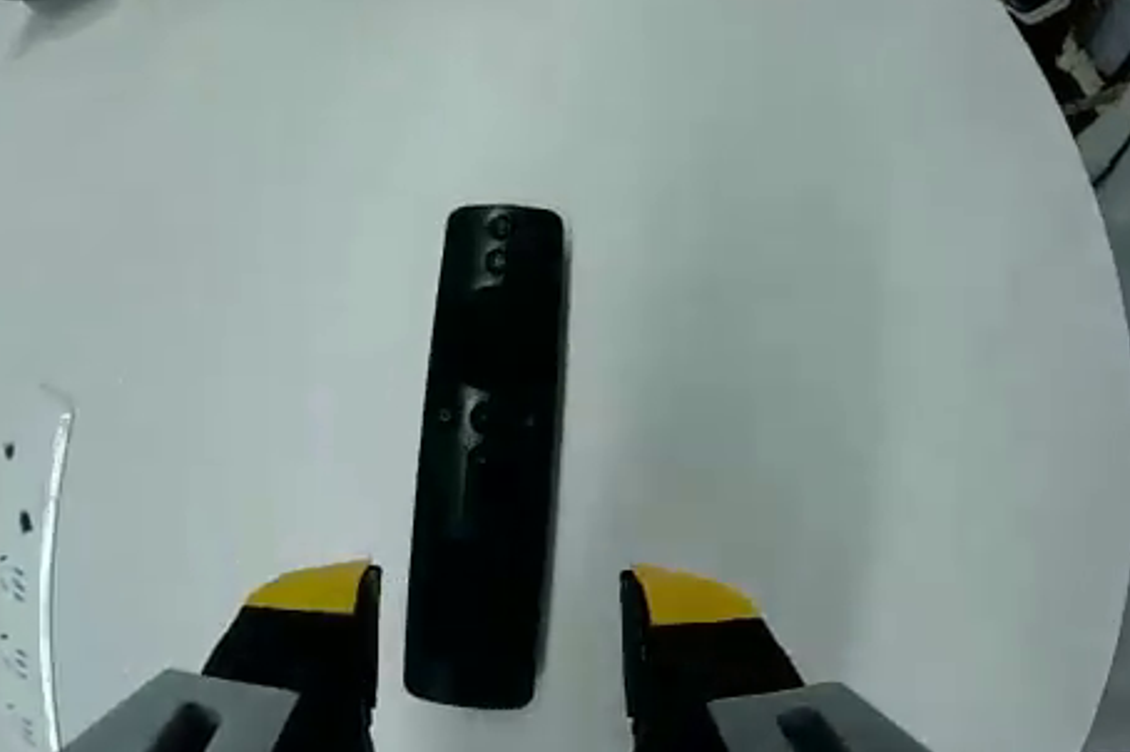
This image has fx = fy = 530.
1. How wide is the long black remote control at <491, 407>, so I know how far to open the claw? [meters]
About 0.038m
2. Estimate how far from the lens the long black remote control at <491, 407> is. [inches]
About 5.7in
